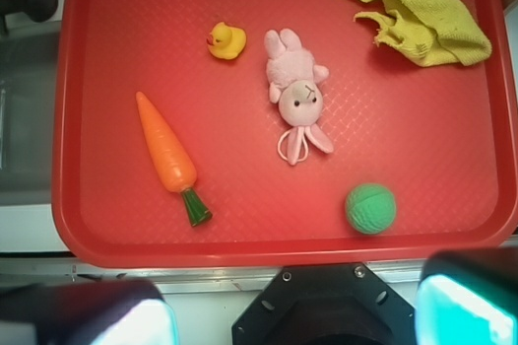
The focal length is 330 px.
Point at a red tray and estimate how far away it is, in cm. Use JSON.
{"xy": [492, 124], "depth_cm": 28.4}
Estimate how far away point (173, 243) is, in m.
0.273
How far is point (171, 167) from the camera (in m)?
0.251
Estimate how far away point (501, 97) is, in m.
0.279
